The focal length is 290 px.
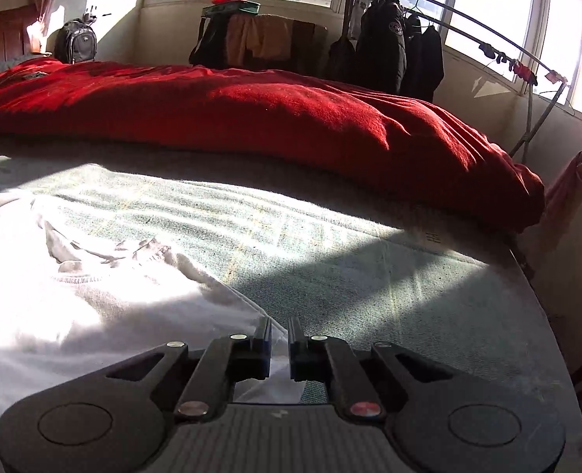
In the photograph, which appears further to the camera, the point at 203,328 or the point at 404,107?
the point at 404,107

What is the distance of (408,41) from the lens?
1.117 meters

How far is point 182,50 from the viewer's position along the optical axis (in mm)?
1835

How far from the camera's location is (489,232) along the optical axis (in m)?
0.469

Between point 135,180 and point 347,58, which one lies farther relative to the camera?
point 347,58

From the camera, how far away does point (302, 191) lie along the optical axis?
0.405m

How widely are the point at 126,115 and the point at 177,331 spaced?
1.415 ft

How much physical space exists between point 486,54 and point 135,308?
2.345 m

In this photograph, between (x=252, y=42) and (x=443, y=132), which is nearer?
(x=443, y=132)

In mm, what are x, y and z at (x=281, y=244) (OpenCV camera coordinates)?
(-10, 8, 302)

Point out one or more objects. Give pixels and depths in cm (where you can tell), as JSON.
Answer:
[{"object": "shirt", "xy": [95, 301], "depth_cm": 19.2}, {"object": "bed cover", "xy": [369, 282], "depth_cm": 28.5}, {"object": "long red duvet", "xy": [252, 114], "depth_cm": 42.3}, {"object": "backpack", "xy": [76, 43]}]

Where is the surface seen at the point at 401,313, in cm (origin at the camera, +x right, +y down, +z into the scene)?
(10.7, 7.2, 26.0)

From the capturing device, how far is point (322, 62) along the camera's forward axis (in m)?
1.540

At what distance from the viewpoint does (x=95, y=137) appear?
449 millimetres

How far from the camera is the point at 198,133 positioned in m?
0.435

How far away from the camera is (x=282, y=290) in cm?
25.1

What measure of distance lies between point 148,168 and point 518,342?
1.814 feet

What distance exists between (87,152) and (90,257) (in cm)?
31.0
